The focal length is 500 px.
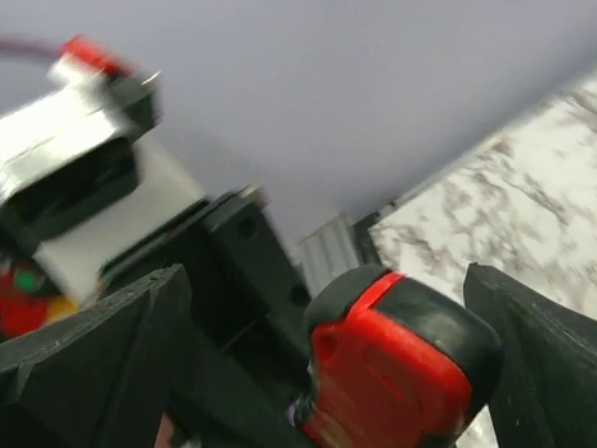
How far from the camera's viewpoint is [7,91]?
608 mm

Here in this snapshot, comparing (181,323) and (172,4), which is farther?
(172,4)

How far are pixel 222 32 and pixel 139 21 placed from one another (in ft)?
0.305

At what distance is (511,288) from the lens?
11.3 centimetres

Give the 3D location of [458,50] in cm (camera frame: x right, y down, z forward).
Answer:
(21.9, -23.7, 65.7)

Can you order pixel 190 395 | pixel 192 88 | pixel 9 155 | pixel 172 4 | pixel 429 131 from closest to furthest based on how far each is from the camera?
pixel 9 155 < pixel 190 395 < pixel 172 4 < pixel 192 88 < pixel 429 131

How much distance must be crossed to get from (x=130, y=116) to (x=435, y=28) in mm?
572

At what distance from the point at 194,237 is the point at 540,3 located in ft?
2.123

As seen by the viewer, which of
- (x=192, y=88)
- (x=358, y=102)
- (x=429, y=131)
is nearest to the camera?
(x=192, y=88)

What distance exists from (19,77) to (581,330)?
0.662 meters

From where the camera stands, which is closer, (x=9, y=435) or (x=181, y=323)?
(x=9, y=435)

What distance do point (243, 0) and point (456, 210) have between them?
0.383 metres

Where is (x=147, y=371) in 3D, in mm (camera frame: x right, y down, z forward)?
(-36, 36, 125)

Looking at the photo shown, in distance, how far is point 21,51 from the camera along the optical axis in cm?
58.3

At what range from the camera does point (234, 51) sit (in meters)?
0.619

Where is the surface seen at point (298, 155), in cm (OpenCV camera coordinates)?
(0.1, -10.0, 73.0)

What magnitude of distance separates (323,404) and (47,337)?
3.03 inches

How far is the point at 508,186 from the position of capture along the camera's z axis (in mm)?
640

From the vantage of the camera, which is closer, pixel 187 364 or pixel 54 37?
pixel 187 364

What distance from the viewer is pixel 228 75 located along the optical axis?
638 mm

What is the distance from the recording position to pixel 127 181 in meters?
0.186

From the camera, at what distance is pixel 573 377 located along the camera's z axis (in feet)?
0.252

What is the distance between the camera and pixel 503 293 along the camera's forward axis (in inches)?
4.40
